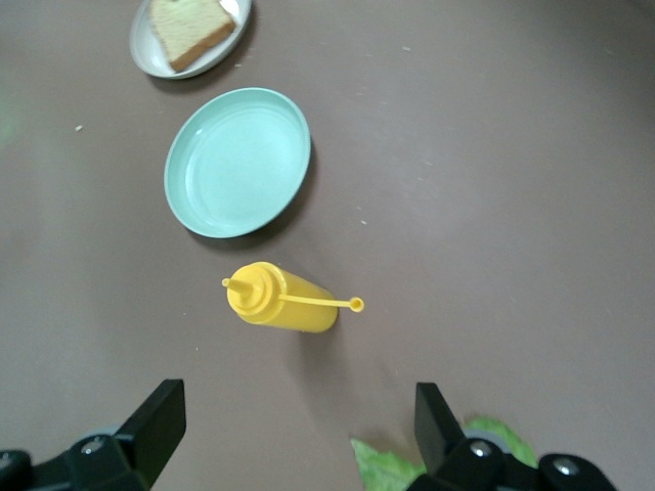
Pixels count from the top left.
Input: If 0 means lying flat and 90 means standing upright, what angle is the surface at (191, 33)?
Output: 3°
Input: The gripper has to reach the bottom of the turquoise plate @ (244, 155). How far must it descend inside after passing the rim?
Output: 2.0 centimetres
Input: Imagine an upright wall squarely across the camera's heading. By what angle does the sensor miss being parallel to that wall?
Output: 67°
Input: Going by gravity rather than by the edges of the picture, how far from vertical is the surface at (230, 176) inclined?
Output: 89°
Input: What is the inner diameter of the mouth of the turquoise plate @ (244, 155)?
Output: 18.8 centimetres
